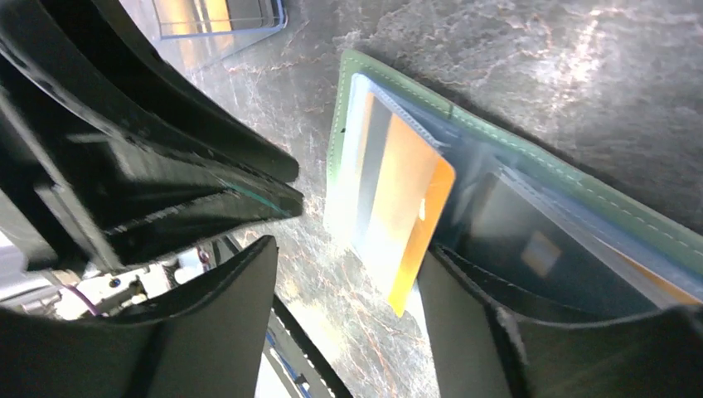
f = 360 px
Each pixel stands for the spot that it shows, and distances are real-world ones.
point-to-point distance point (395, 383)–point (512, 183) ... 15.7 centimetres
point (227, 227) compared to point (65, 260), nearer ... point (65, 260)
point (351, 206) z-depth ... 18.5 centimetres
camera distance difference point (395, 383) vs point (346, 188) ... 3.1 centimetres
depth at point (512, 183) ... 11.0 centimetres
depth to point (48, 61) ... 9.0 centimetres
line length point (346, 188) to point (227, 227) ... 6.0 centimetres
